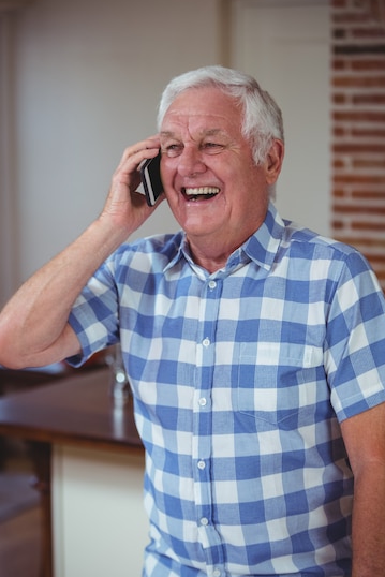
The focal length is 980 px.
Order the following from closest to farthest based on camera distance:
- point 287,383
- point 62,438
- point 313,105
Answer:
point 287,383 < point 62,438 < point 313,105

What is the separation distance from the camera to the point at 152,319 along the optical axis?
1750mm

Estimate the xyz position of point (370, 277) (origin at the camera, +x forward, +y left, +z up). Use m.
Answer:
(1.56, -0.28, 0.02)

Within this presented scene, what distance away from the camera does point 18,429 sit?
8.58 feet

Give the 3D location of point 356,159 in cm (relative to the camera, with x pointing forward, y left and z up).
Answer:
(439, -73, 58)

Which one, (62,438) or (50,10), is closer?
(62,438)

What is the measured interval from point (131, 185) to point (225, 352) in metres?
0.39

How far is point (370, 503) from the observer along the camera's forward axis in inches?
59.9

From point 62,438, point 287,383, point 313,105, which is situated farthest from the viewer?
point 313,105

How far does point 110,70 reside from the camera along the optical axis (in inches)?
203

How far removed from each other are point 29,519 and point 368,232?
204cm

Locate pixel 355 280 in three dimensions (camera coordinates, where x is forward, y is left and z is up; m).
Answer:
(1.55, -0.26, 0.01)

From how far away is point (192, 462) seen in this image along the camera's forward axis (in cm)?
164

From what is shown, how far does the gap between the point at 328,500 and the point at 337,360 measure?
26cm

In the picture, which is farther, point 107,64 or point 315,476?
point 107,64

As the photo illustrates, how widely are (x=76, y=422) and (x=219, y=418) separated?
1.06 m

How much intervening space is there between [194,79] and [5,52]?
4.02 metres

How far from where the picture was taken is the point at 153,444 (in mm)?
1720

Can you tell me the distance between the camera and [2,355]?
1789 mm

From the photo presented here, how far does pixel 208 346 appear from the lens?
165cm

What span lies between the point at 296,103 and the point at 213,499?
3347 mm

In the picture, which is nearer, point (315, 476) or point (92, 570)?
point (315, 476)

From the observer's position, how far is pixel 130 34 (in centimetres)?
507
